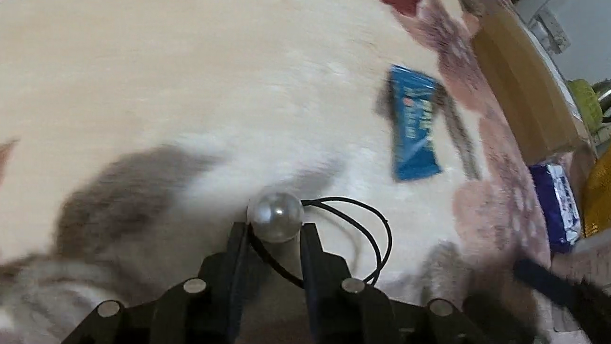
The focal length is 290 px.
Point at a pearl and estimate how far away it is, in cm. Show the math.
Location: (275, 213)
Opposite edges: (247, 216), (303, 216)
Apparent size = 303 - 247 = 56 px
True size ≈ 2.6 cm
Distance = focal length * true size / apparent size = 290 * 2.6 / 56 = 13.5 cm
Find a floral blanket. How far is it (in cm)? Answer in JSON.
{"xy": [139, 44], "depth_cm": 16.4}
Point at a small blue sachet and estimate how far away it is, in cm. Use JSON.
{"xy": [414, 90], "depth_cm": 18.1}
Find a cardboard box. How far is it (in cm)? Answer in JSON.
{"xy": [508, 67], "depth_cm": 24.0}
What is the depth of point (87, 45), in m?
0.160
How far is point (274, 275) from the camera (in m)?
0.130
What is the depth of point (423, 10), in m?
0.257
